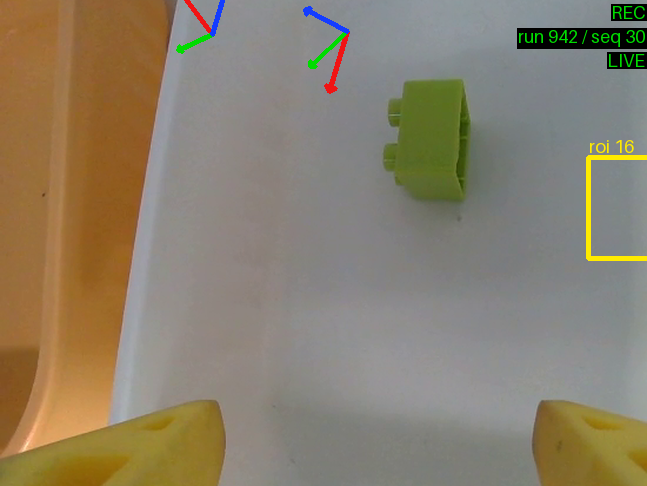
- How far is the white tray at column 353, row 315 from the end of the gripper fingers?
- 81 millimeters
